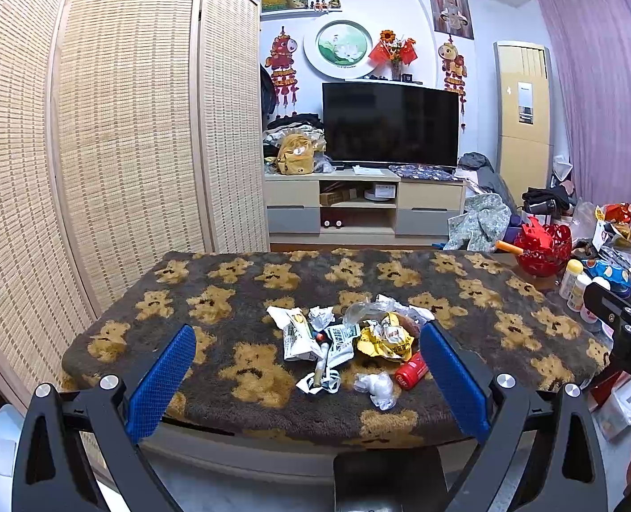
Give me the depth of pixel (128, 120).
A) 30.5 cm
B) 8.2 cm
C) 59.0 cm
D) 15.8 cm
C
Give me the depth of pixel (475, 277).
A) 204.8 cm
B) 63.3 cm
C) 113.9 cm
B
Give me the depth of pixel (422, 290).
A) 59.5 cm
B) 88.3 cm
A
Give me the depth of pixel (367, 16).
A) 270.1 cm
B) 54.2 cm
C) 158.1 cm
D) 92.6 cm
C
